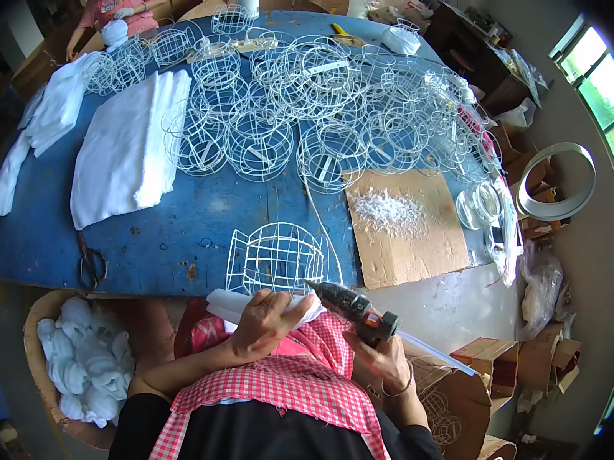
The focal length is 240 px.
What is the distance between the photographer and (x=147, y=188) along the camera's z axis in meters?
0.40

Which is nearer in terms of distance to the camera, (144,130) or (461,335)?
(144,130)

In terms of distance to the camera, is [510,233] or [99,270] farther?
[510,233]

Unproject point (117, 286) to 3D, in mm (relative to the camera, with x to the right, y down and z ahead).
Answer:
(-411, 122, 381)

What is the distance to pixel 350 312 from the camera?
25.5 cm

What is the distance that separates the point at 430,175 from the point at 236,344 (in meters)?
0.59

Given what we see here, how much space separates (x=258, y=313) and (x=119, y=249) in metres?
0.38

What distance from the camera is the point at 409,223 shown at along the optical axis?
0.51 meters

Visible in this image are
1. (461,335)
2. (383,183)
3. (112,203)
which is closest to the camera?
(112,203)

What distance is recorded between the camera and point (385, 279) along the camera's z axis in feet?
1.51

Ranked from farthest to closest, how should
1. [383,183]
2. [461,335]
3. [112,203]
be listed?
[461,335], [383,183], [112,203]

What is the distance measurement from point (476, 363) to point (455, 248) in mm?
814

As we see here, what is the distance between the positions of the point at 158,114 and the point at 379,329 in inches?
23.72

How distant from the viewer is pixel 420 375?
530mm

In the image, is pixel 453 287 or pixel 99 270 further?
pixel 453 287

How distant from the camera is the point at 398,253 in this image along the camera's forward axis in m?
0.48

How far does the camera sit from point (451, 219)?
53.2 centimetres

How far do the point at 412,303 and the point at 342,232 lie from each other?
947 millimetres

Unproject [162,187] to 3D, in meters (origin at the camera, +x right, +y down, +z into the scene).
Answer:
(-0.308, -0.094, 0.432)

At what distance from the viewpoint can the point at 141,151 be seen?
0.39 metres

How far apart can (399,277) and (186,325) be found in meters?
0.48

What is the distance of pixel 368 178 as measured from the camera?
52.3cm

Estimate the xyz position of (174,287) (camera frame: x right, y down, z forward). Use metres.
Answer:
(-0.261, 0.114, 0.405)
